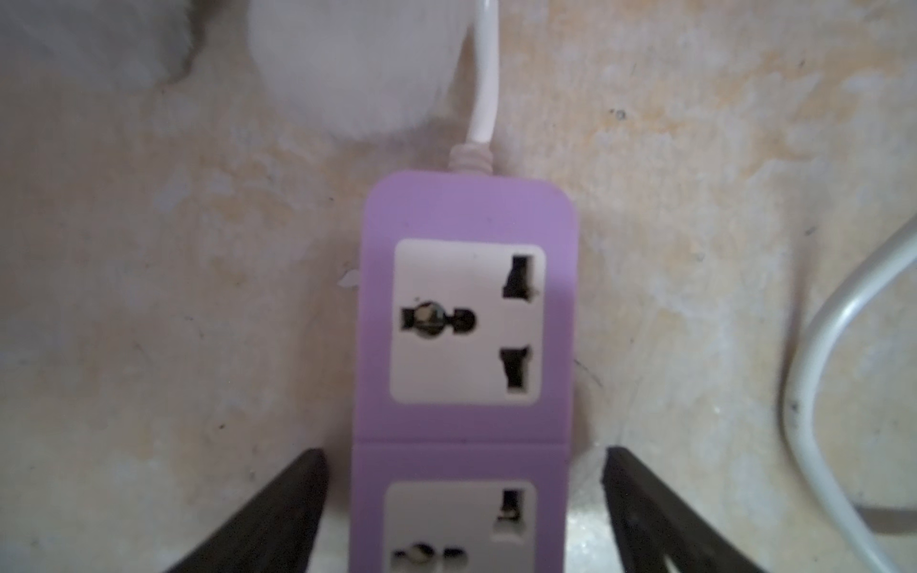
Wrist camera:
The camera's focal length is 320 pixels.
Which vertical way does the arm shift, in its camera's picture, to aim straight at the power strip at <469, 318>? Reply in plain English. Seen from the hand camera, aiming at the power strip at <469, 318> calls for a shift up.
What's the camera depth reading for the power strip at <469, 318> in centimetres? Roughly is fine. Reply in plain English. The camera sees the power strip at <469, 318> at a depth of 7 centimetres.
